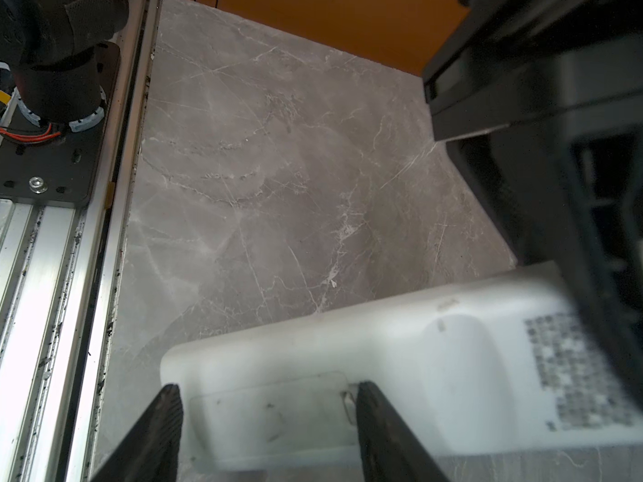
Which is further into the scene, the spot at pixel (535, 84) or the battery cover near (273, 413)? The battery cover near (273, 413).
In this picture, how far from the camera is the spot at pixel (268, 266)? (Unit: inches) 11.5 in.
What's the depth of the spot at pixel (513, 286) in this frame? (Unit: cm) 9.5 cm.
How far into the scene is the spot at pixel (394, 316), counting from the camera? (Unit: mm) 98 mm.
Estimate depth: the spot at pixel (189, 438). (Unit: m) 0.109 m.
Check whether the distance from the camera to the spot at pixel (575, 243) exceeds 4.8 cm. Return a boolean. True
